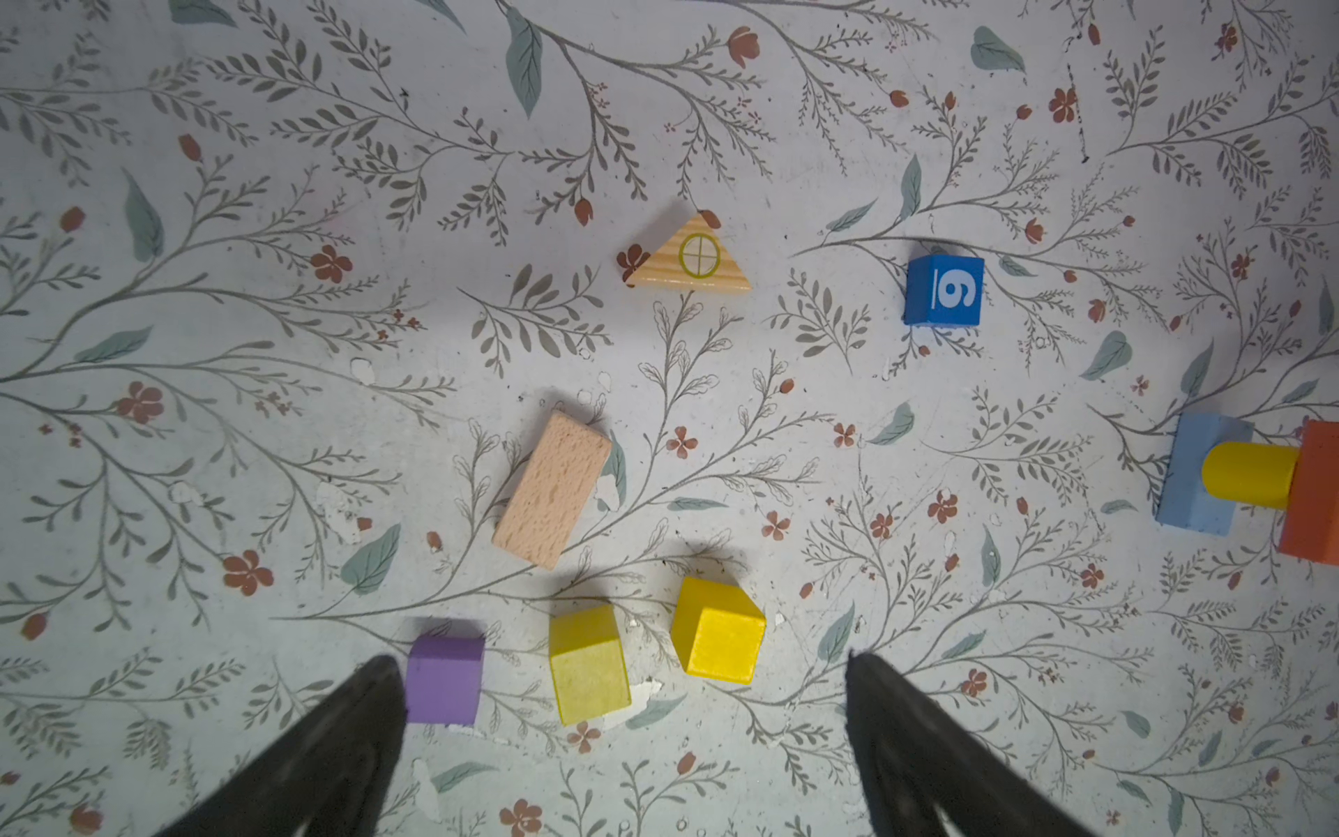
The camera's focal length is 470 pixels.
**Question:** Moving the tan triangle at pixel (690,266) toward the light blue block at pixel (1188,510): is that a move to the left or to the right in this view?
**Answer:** Right.

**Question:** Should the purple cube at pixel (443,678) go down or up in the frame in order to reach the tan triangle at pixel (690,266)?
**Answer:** Up.

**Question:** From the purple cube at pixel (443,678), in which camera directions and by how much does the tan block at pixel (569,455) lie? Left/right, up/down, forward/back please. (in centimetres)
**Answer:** 5.3cm to the right; 8.9cm up; 0.3cm forward.

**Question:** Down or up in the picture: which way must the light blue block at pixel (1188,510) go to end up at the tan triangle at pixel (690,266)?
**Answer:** Up.

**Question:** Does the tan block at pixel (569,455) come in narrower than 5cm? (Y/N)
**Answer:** Y.

